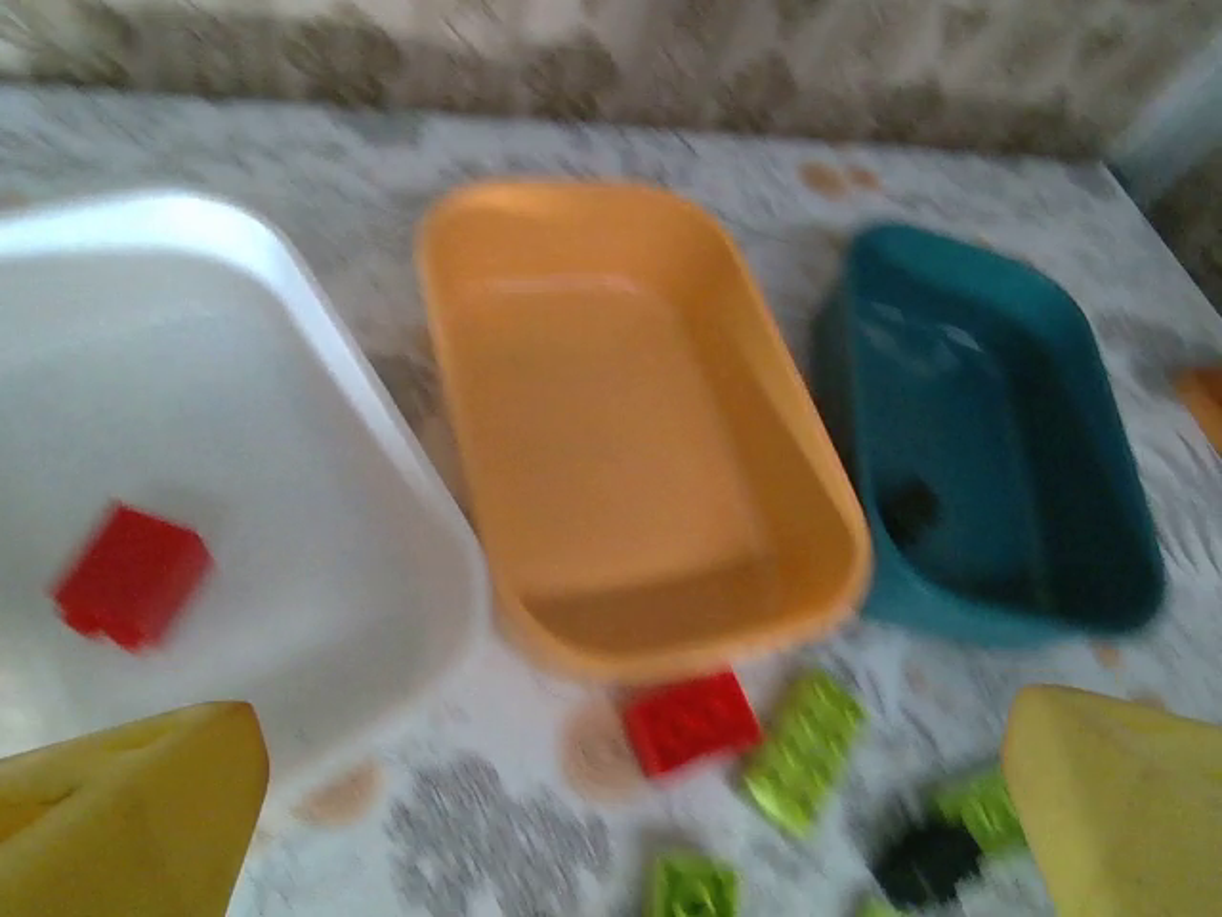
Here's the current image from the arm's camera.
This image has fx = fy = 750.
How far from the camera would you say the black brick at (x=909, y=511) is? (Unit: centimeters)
Roughly 37 cm from the viewpoint.
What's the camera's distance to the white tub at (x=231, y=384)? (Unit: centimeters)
Roughly 34 cm from the viewpoint.
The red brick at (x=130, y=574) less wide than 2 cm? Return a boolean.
false
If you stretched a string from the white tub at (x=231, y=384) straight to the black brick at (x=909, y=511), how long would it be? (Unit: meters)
Estimated: 0.33 m.
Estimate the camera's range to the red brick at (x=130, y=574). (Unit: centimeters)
About 26 cm from the camera.
